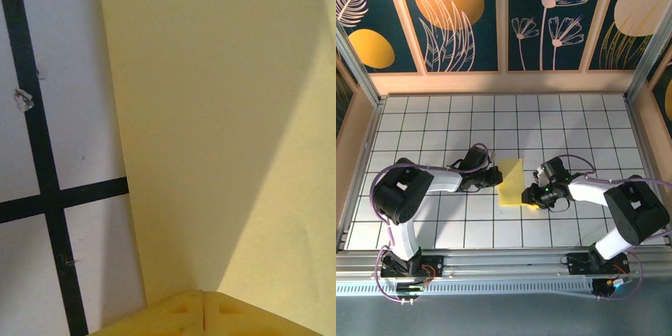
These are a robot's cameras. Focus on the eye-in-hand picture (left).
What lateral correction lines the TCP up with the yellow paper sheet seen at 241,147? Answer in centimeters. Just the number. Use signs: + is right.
1.2
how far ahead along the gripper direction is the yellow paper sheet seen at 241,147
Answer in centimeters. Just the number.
2.9
